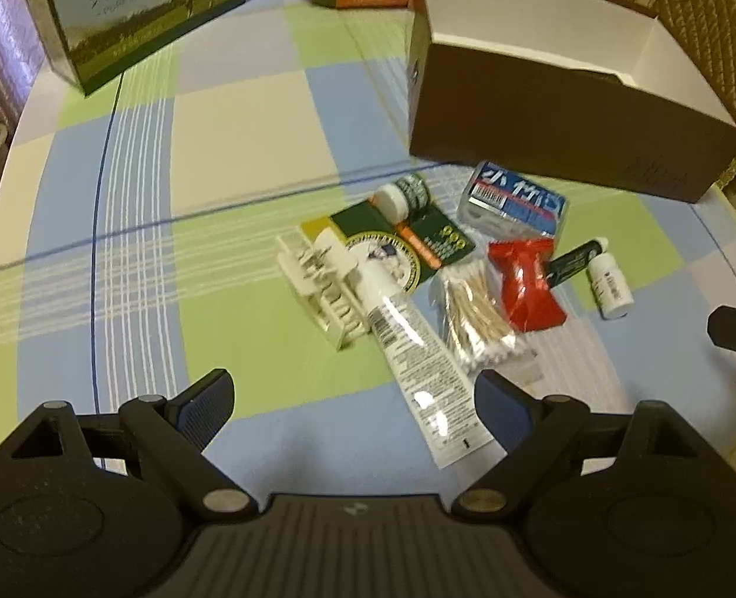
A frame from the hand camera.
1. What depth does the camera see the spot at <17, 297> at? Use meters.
Around 0.274 m.
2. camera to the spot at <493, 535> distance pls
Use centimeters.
Roughly 5.5 cm.
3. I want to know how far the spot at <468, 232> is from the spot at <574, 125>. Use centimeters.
About 12.8 cm, straight-line.
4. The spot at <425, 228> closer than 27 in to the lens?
Yes
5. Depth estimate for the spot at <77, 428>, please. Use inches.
Approximately 3.0 in.
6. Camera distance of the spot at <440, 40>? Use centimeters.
Roughly 46.1 cm.
